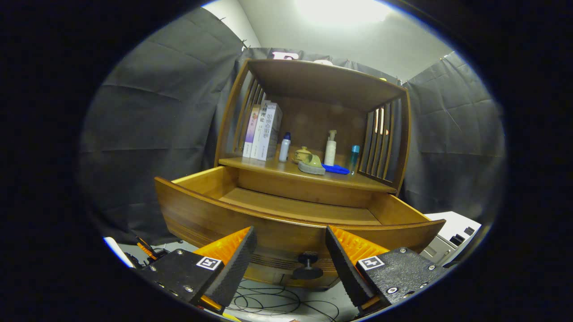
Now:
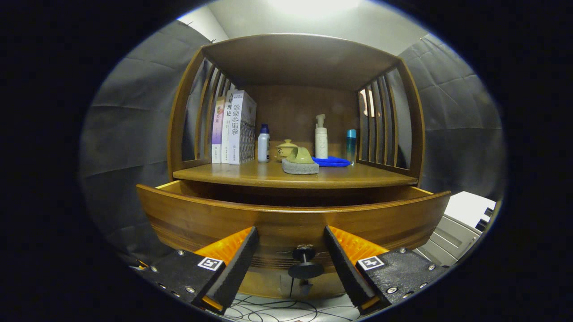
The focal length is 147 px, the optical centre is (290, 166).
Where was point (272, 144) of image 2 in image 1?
[291, 149]
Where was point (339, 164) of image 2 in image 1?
[341, 171]
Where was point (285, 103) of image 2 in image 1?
[306, 116]
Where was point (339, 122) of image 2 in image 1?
[347, 137]
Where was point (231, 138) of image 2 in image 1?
[262, 140]
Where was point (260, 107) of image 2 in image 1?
[285, 116]
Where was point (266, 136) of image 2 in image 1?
[288, 141]
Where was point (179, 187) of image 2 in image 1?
[221, 171]
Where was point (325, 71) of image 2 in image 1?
[343, 95]
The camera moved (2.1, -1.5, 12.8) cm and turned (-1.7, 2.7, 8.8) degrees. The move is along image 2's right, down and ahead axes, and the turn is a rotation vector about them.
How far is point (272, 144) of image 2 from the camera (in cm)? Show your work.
Match in image 1: (291, 149)
Lens distortion: small
Without the rotation = (291, 149) rotated by (1.7, -2.7, -8.8) degrees = (281, 145)
Parallax in x = 281 - 272 = 9 px, too small to triangulate
Depth ≈ 56.7 cm
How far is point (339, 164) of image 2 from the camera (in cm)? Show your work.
Match in image 1: (341, 171)
Lens distortion: small
Without the rotation = (341, 171) rotated by (1.7, -2.7, -8.8) degrees = (333, 159)
Parallax in x = 333 - 339 = -6 px, too small to triangulate
Depth ≈ 41.2 cm
